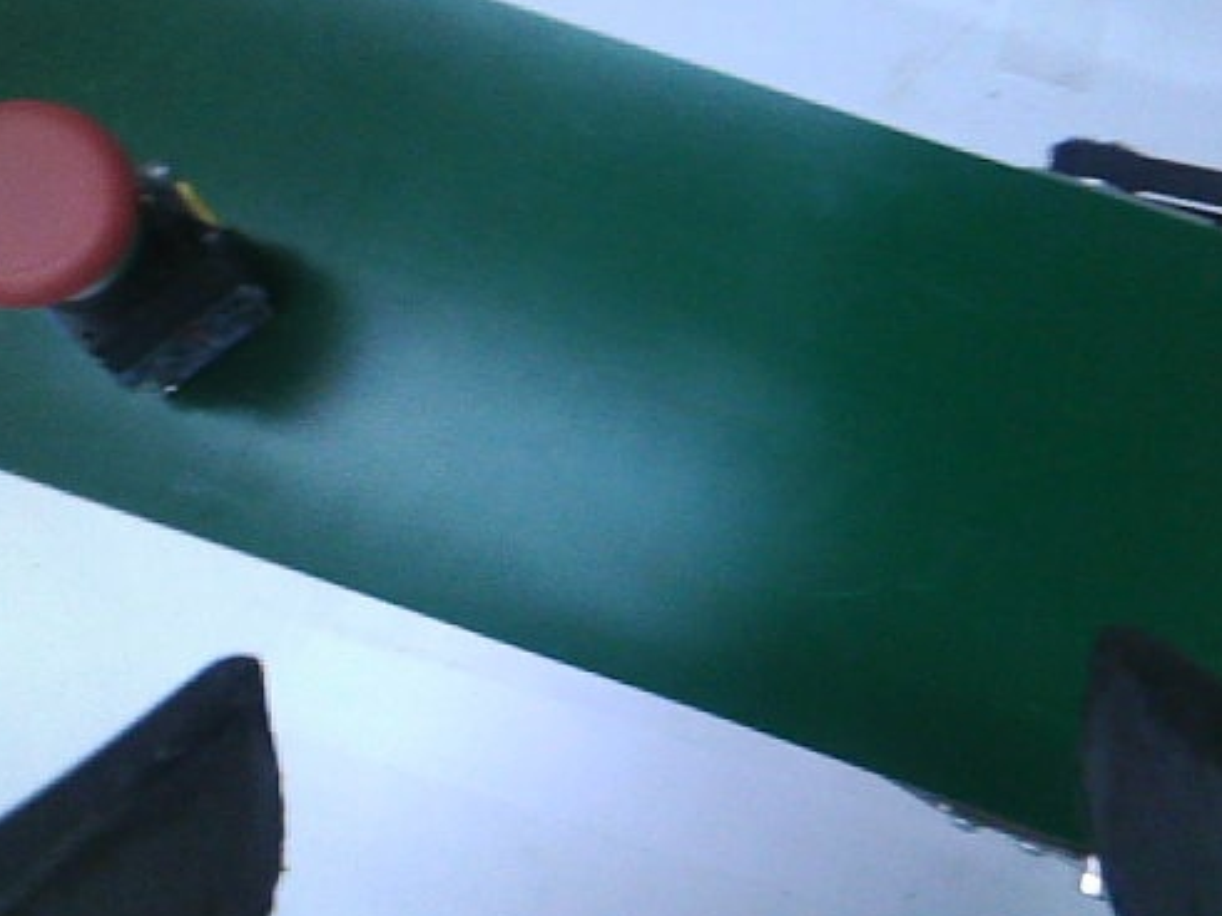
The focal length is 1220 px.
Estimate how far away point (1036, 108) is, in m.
0.378
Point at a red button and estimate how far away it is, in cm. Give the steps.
Location: (26, 182)
Opposite edges: (24, 100), (24, 307)
Size in the image = 307 - 100 = 207 px
True size ≈ 3.5 cm
Distance from the camera = focal length · true size / size in the image = 1220 · 3.5 / 207 = 20.6 cm
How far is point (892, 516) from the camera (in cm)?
28.3
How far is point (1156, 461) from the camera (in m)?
0.287
